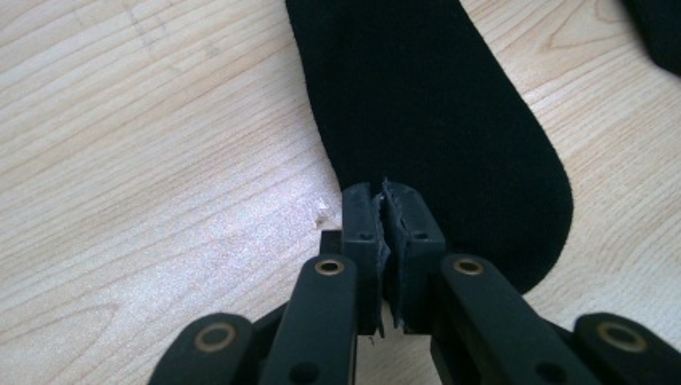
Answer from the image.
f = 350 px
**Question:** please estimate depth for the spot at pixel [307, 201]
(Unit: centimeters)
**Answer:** roughly 11.8 centimeters

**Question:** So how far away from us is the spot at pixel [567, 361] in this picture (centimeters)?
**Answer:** roughly 4.7 centimeters

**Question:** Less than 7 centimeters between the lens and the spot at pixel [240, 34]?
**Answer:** no

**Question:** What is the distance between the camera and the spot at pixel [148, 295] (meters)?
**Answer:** roughly 0.107 meters

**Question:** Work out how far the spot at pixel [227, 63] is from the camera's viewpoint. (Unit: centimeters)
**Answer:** roughly 13.5 centimeters

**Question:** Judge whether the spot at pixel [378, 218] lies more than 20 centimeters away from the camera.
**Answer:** no

